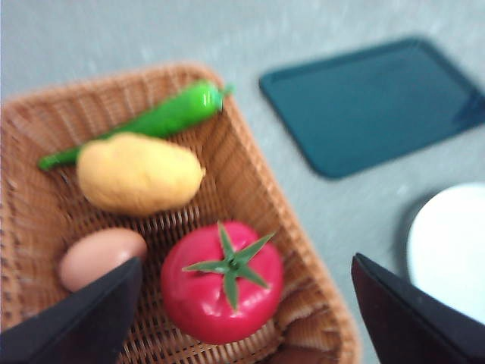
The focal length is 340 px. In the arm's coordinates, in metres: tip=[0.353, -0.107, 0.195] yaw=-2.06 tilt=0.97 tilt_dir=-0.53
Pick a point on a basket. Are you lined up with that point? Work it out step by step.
Basket: at (250, 174)
Where the gripper would land if lowered vertically: (242, 329)
Offset right in the picture ≈ 0.006 m
Offset up in the picture ≈ 0.118 m
Picture right, in the arm's axes = (cos(yaw), sin(yaw)) = (cos(-2.06), sin(-2.06)) = (-0.470, -0.883)
Picture up, in the arm's axes = (-sin(yaw), cos(yaw)) = (0.883, -0.470)
Move = offset right · picture right + offset up · picture up = 0.006 · (-0.470, -0.883) + 0.118 · (0.883, -0.470) = (0.101, -0.061) m
Goal = tip + move = (0.353, -0.107) + (0.101, -0.061) = (0.454, -0.168) m
Length of the move = √(0.101² + (-0.061)²) = 0.118 m
Lined up (within 0.02 m)? 0.118 ≥ 0.02, so no
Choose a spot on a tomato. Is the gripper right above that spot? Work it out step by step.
Tomato: at (222, 282)
Where the gripper would land if lowered vertically: (242, 329)
Offset right in the picture ≈ -0.013 m
Offset up in the picture ≈ 0.024 m
Picture right, in the arm's axes = (cos(yaw), sin(yaw)) = (cos(-2.06), sin(-2.06)) = (-0.470, -0.883)
Picture up, in the arm's axes = (-sin(yaw), cos(yaw)) = (0.883, -0.470)
Move = offset right · picture right + offset up · picture up = -0.013 · (-0.470, -0.883) + 0.024 · (0.883, -0.470) = (0.027, 0.000) m
Goal = tip + move = (0.353, -0.107) + (0.027, 0.000) = (0.380, -0.107) m
Length of the move = √(0.027² + 0.000²) = 0.027 m
Lined up (within 0.02 m)? 0.027 ≥ 0.02, so no
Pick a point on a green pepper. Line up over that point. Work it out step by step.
Green pepper: at (163, 117)
Where the gripper would land if lowered vertically: (242, 329)
Offset right in the picture ≈ -0.069 m
Offset up in the picture ≈ 0.174 m
Picture right, in the arm's axes = (cos(yaw), sin(yaw)) = (cos(-2.06), sin(-2.06)) = (-0.470, -0.883)
Picture up, in the arm's axes = (-sin(yaw), cos(yaw)) = (0.883, -0.470)
Move = offset right · picture right + offset up · picture up = -0.069 · (-0.470, -0.883) + 0.174 · (0.883, -0.470) = (0.186, -0.021) m
Goal = tip + move = (0.353, -0.107) + (0.186, -0.021) = (0.539, -0.128) m
Length of the move = √(0.186² + (-0.021)²) = 0.187 m
Lined up to begin with (within 0.02 m)? 0.187 ≥ 0.02, so no
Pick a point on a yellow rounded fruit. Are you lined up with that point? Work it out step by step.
Yellow rounded fruit: at (136, 173)
Where the gripper would land if lowered vertically: (242, 329)
Offset right in the picture ≈ -0.078 m
Offset up in the picture ≈ 0.106 m
Picture right, in the arm's axes = (cos(yaw), sin(yaw)) = (cos(-2.06), sin(-2.06)) = (-0.470, -0.883)
Picture up, in the arm's axes = (-sin(yaw), cos(yaw)) = (0.883, -0.470)
Move = offset right · picture right + offset up · picture up = -0.078 · (-0.470, -0.883) + 0.106 · (0.883, -0.470) = (0.130, 0.019) m
Goal = tip + move = (0.353, -0.107) + (0.130, 0.019) = (0.483, -0.088) m
Length of the move = √(0.130² + 0.019²) = 0.131 m
Lined up (within 0.02 m)? 0.131 ≥ 0.02, so no
